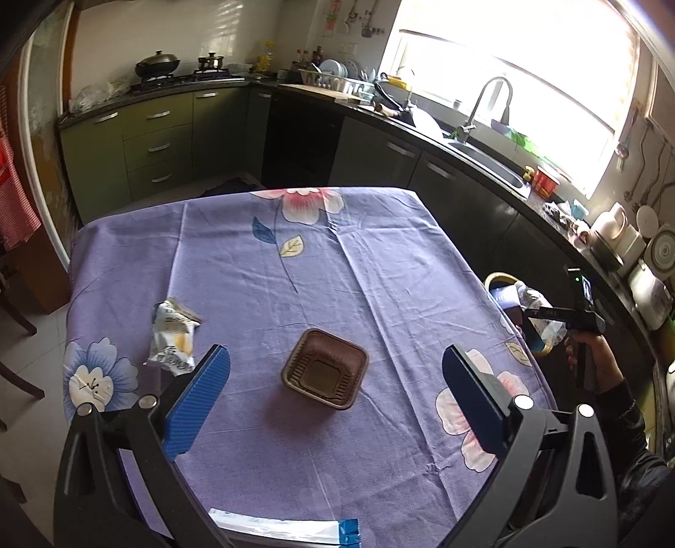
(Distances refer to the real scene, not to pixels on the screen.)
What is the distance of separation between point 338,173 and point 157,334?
112.2cm

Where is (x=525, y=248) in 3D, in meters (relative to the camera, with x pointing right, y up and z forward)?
(0.633, 0.091, 0.691)

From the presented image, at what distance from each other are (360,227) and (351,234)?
29 millimetres

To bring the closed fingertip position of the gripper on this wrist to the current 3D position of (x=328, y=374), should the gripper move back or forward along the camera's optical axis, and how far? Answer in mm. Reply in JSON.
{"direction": "forward", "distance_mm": 119}

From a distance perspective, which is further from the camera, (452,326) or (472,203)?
(472,203)

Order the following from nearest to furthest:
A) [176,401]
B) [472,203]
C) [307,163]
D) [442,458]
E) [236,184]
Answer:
[176,401] < [442,458] < [472,203] < [307,163] < [236,184]

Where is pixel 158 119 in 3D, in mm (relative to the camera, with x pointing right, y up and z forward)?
(-1036, 921, 1050)

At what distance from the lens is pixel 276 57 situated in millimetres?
1504

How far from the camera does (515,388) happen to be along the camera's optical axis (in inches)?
10.85

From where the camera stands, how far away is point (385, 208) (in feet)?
1.58

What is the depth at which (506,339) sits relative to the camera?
1.085ft

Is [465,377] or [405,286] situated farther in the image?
[405,286]

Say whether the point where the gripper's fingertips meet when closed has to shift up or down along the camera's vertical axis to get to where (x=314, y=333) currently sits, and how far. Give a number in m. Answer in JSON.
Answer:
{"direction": "down", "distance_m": 0.022}

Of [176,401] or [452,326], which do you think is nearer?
[176,401]

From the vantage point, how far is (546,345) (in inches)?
16.24

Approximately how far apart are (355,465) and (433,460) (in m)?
0.08

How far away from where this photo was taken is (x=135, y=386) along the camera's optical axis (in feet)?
0.60

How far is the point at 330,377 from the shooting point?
0.25m

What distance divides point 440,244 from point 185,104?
1607mm

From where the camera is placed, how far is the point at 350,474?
18.2 cm

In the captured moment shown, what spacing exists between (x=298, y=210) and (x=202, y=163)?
1.52 metres

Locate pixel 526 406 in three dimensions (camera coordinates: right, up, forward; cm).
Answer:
(6.3, -4.3, 6.0)

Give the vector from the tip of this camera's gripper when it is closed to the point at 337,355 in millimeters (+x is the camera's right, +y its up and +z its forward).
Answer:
(3, -46, 126)

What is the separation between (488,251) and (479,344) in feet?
2.02

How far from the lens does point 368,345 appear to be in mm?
285

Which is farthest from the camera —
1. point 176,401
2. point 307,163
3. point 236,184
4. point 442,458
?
point 236,184

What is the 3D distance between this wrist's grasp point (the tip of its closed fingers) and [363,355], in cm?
12.6
